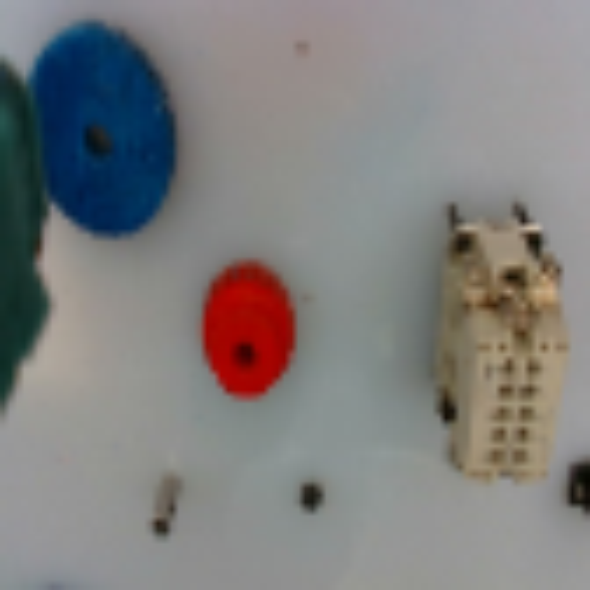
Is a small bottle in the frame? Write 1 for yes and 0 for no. 0
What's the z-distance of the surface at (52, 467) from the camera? 42cm
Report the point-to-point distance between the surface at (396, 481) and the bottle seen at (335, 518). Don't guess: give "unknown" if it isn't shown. unknown
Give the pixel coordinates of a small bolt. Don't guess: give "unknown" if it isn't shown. (172, 509)
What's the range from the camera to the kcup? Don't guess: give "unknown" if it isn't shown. unknown
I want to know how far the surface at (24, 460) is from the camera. 42cm
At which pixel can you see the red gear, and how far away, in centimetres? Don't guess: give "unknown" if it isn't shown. (249, 326), 34cm
